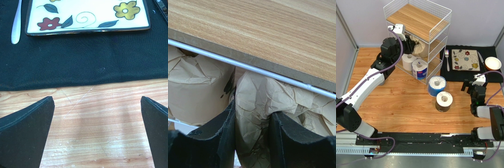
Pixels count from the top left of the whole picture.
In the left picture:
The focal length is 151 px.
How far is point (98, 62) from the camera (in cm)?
23.4
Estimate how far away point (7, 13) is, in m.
0.278
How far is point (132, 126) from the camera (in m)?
0.204
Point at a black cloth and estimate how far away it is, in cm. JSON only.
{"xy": [108, 66], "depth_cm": 22.9}
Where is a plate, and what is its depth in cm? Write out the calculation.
Pixel: (87, 14)
Edges: (26, 17), (149, 17)
Apparent size = 149 - 26 = 123 px
Actual size ≈ 21.3 cm
Depth = focal length * actual size / apparent size = 151 * 21.3 / 123 = 26.1 cm
